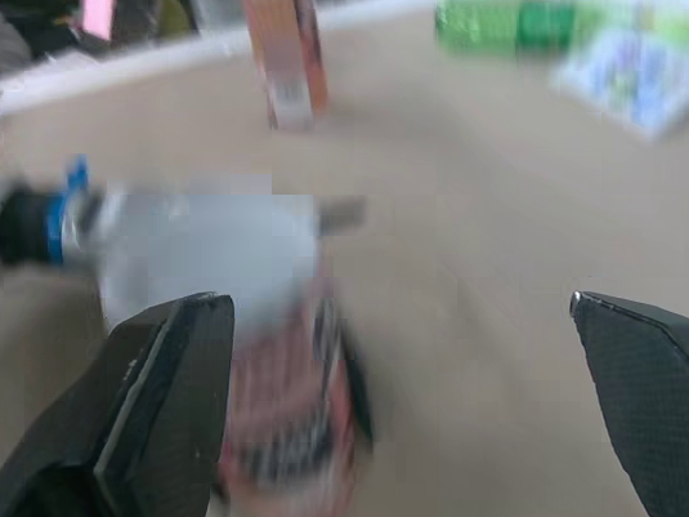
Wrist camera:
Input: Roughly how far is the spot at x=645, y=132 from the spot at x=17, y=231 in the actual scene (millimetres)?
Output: 498 mm
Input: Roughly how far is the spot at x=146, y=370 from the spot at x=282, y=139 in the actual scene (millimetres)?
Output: 463 mm
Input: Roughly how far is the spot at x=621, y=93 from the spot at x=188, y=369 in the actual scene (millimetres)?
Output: 519 mm
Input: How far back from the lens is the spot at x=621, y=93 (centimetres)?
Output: 46.9 cm
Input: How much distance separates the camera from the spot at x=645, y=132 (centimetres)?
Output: 43.4 cm
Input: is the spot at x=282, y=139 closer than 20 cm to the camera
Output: no
